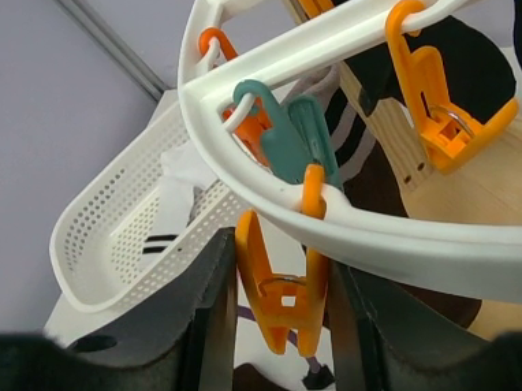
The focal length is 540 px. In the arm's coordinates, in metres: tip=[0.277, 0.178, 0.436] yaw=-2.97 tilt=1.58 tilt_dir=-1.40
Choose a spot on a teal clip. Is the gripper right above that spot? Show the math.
Teal clip: pixel (298, 141)
Spot straight below the gripper: (283, 243)
Gap right in the image ≈ 0.008 m
Gap up in the image ≈ 0.031 m
Image right, in the arm's axes = (cos(yaw), sin(yaw)) = (cos(-2.97), sin(-2.97)) = (-0.985, -0.171)
Image up, in the arm's axes = (-sin(yaw), cos(yaw)) = (0.171, -0.985)
Move = gap right × image right + gap up × image up = 0.008 × (-0.985, -0.171) + 0.031 × (0.171, -0.985) = (-0.003, -0.032) m
New position = tip + move = (0.277, 0.178) + (-0.003, -0.032) = (0.274, 0.146) m
Length of the move = √((-0.003)² + (-0.032)²) = 0.032 m
Lined up (within 0.02 m)? 0.032 ≥ 0.02, so no
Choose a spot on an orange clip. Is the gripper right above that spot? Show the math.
Orange clip: pixel (452, 134)
Spot straight below the gripper: (283, 243)
Gap right in the image ≈ 0.050 m
Gap up in the image ≈ 0.038 m
Image right, in the arm's axes = (cos(yaw), sin(yaw)) = (cos(-2.97), sin(-2.97)) = (-0.985, -0.171)
Image up, in the arm's axes = (-sin(yaw), cos(yaw)) = (0.171, -0.985)
Move = gap right × image right + gap up × image up = 0.050 × (-0.985, -0.171) + 0.038 × (0.171, -0.985) = (-0.043, -0.046) m
New position = tip + move = (0.277, 0.178) + (-0.043, -0.046) = (0.234, 0.132) m
Length of the move = √((-0.043)² + (-0.046)²) = 0.063 m
Lined up (within 0.02 m)? 0.063 ≥ 0.02, so no
